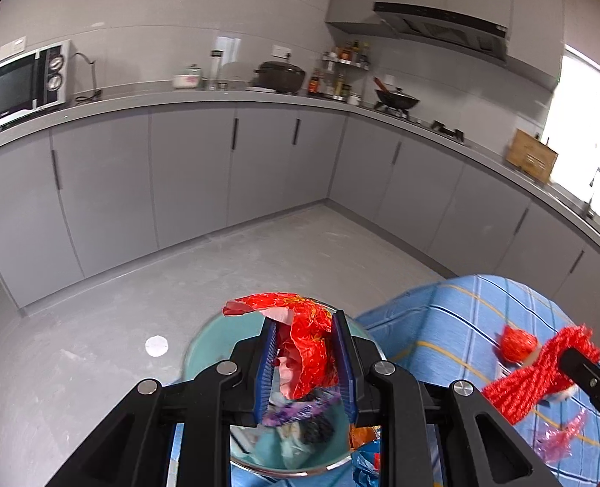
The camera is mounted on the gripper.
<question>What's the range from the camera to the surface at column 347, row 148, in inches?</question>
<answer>66.2 inches.</answer>
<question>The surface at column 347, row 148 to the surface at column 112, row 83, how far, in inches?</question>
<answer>59.8 inches.</answer>
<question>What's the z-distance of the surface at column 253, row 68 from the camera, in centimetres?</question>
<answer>149.8 centimetres.</answer>
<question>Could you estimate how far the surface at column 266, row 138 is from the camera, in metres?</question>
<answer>1.242 metres.</answer>
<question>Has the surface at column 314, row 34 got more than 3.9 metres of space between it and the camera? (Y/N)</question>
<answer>N.</answer>
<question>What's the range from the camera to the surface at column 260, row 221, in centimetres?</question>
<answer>159.4 centimetres.</answer>
